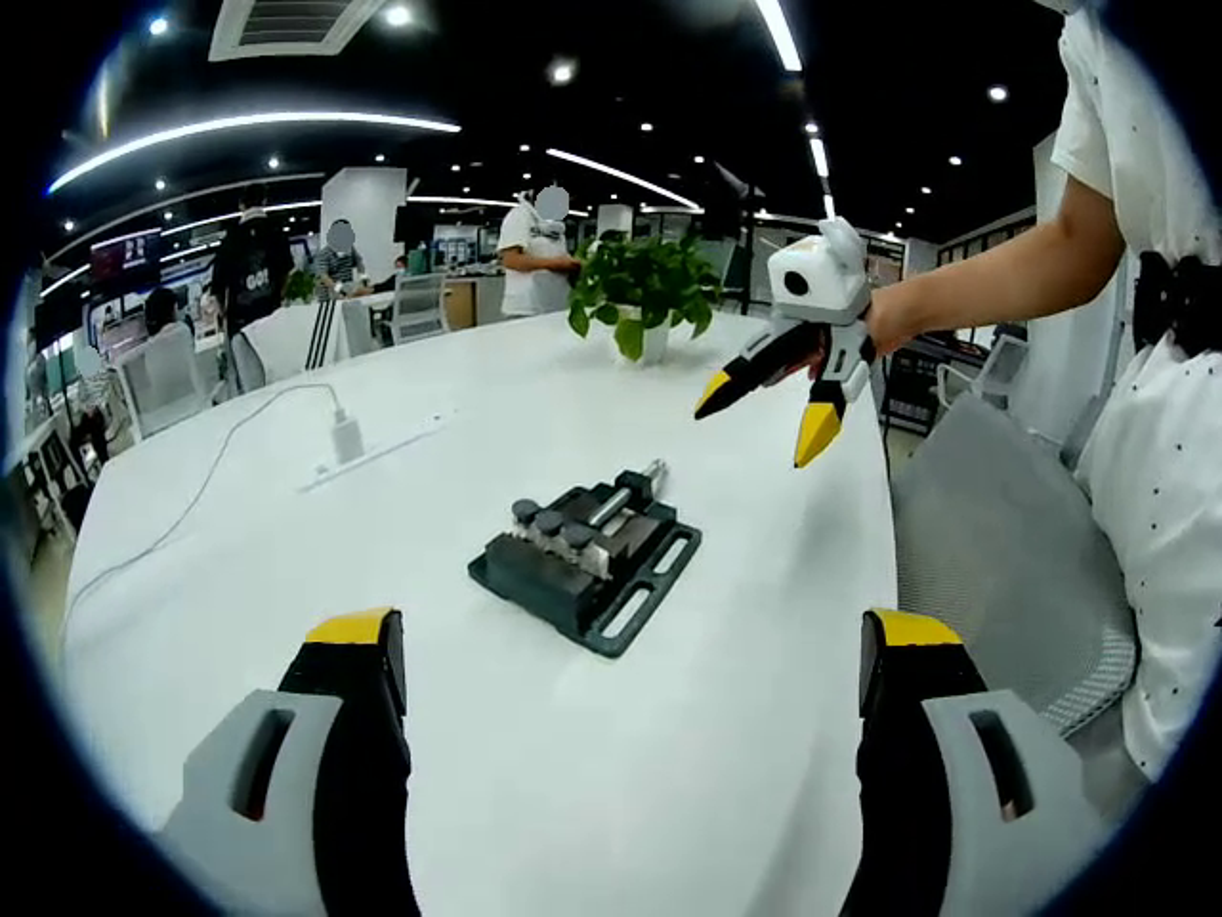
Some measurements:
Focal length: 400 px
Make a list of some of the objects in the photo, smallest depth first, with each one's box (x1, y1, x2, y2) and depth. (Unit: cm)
- white power adapter: [332, 407, 365, 466], 41.2 cm
- green potted plant: [569, 235, 720, 363], 78.3 cm
- green potted plant: [283, 269, 317, 304], 223.0 cm
- gray office chair: [390, 273, 449, 346], 286.1 cm
- computer monitor: [393, 204, 435, 250], 336.6 cm
- wooden cabinet: [445, 281, 475, 331], 452.8 cm

